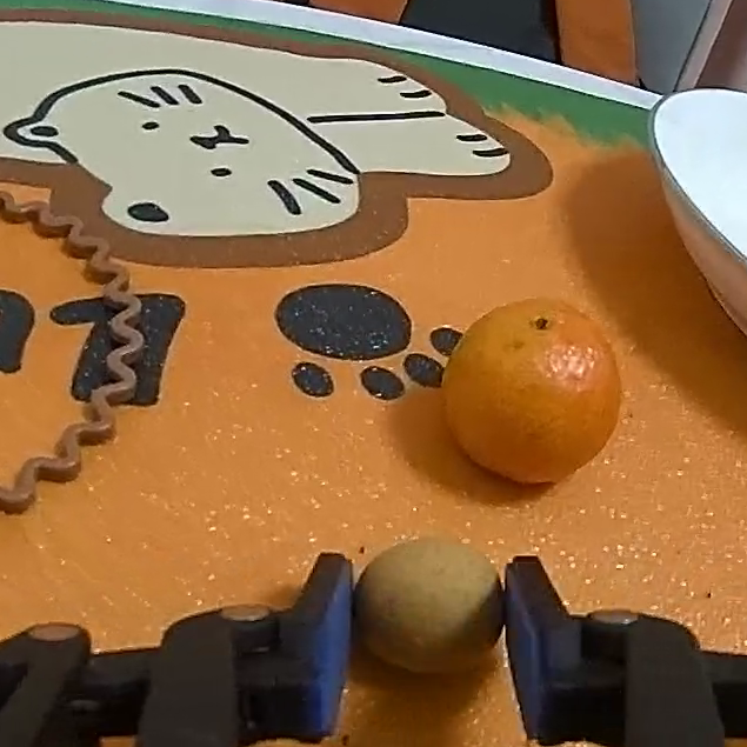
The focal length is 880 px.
To get to the orange seen at <531, 384> in this view, which way must the white plate seen at <739, 160> slide, left or right? Format: JSON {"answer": "left"}
Taking the orange seen at <531, 384> as the starting point, is the white plate seen at <739, 160> up or down in the frame? Format: JSON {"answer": "up"}
Is the orange seen at <531, 384> under 6.8 cm across? Format: JSON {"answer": true}
Which is it for the white plate seen at <739, 160> to reach the orange seen at <531, 384>: farther from the camera, or closer to it? Format: JSON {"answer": "closer"}
